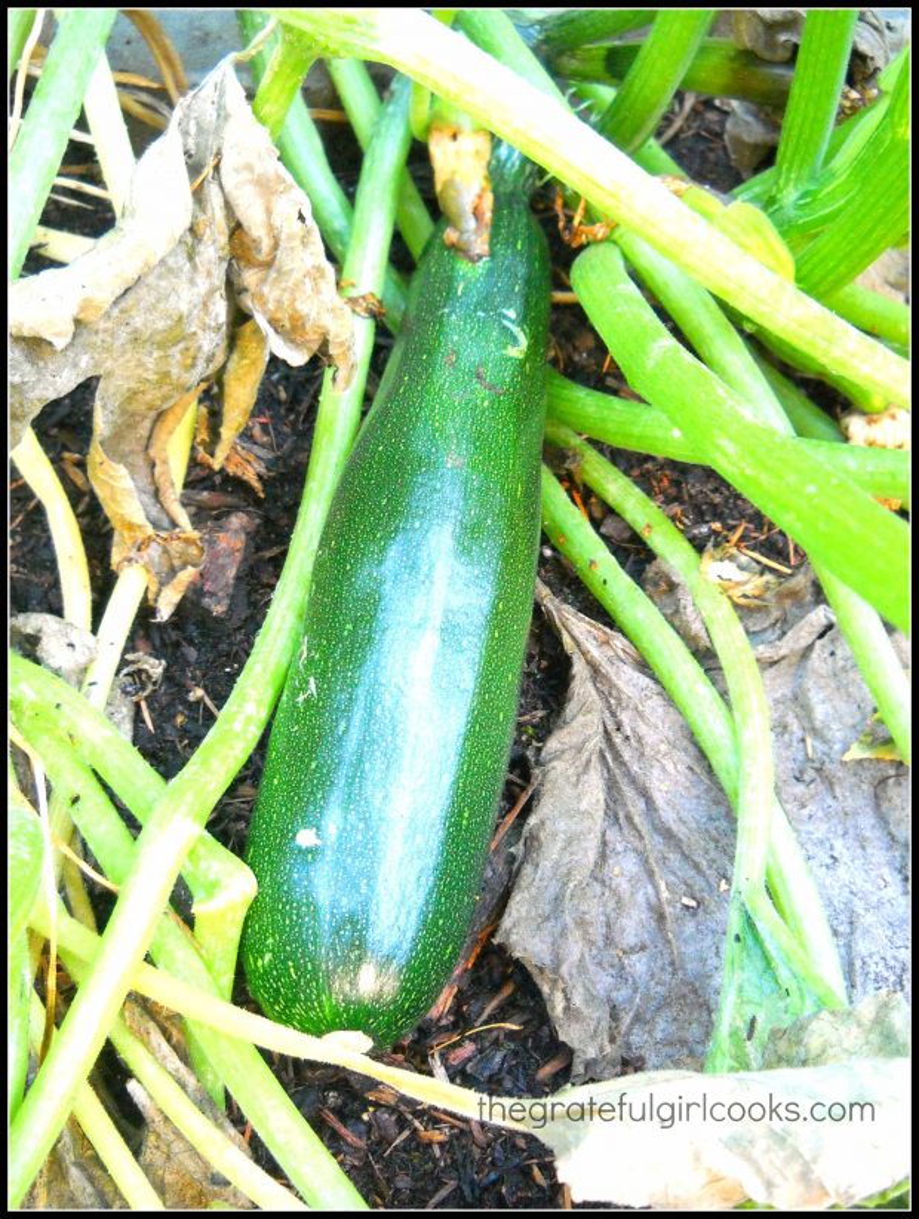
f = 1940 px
### I need the width of the withered leaf at pixel [175, 310].
[A] 25.6 centimetres [B] 12.1 centimetres
[B] 12.1 centimetres

### How long is the thick green stalk at pixel [233, 718] physically?
[A] 41.2 centimetres [B] 74.0 centimetres [C] 12.8 centimetres [D] 22.9 centimetres
[A] 41.2 centimetres

### how long is the thing, the dark green zucchini at pixel [409, 659]
[A] 31.4 centimetres [B] 15.3 centimetres
[A] 31.4 centimetres

### How far into the scene is the thick green stalk at pixel [233, 718], counting from the camera?
[A] 151.5 centimetres [B] 71.5 centimetres [C] 33.8 centimetres [D] 15.9 centimetres
[B] 71.5 centimetres

### Do you know how wide the green plant stem at pixel [698, 718] is?
[A] 14.5 centimetres [B] 6.9 centimetres [C] 3.3 centimetres [D] 1.6 centimetres
[D] 1.6 centimetres

### How long would a straight line from the withered leaf at pixel [175, 310] to the thick green stalk at pixel [233, 718] be?
[A] 15.0 centimetres [B] 9.3 centimetres
[A] 15.0 centimetres

